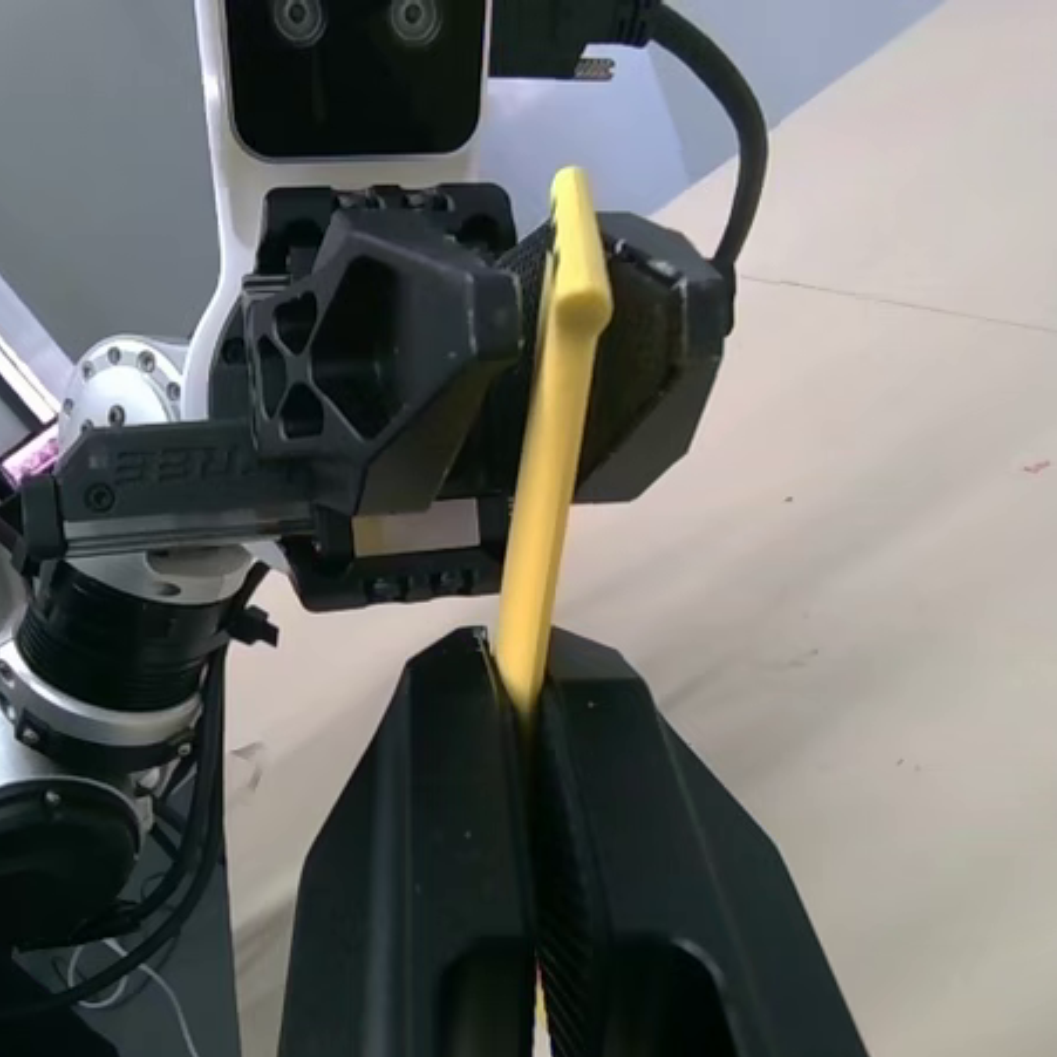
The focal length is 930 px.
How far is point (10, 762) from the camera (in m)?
0.285
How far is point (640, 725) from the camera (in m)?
0.072
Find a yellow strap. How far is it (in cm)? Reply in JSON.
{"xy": [575, 294], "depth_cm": 6.9}
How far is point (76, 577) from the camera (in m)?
0.251
